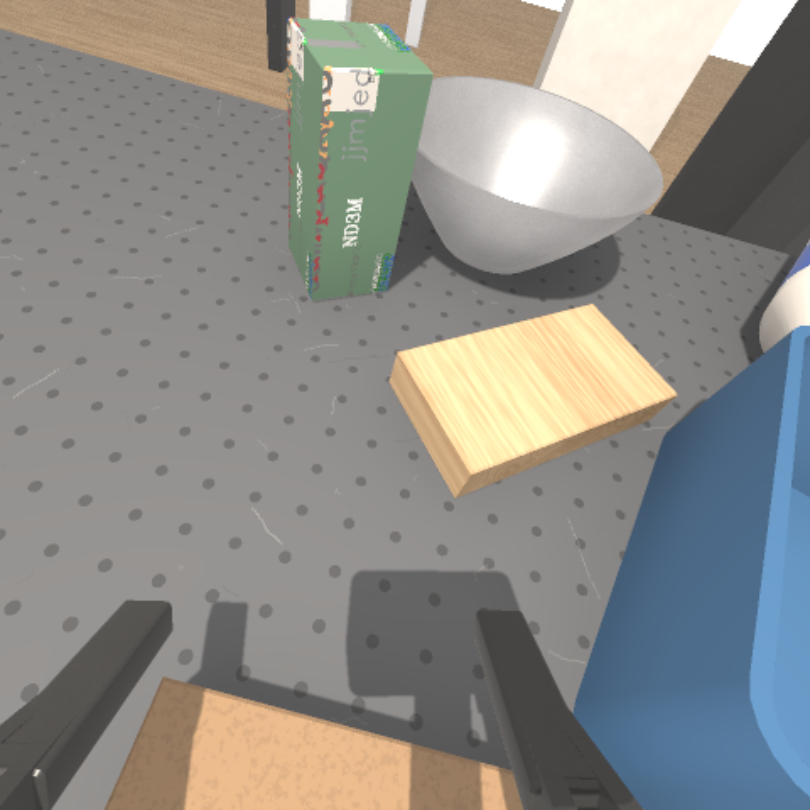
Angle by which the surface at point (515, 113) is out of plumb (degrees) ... 26
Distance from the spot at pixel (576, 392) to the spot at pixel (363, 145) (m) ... 0.123
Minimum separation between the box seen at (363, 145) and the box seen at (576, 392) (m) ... 0.053
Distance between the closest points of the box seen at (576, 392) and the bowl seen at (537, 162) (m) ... 0.027
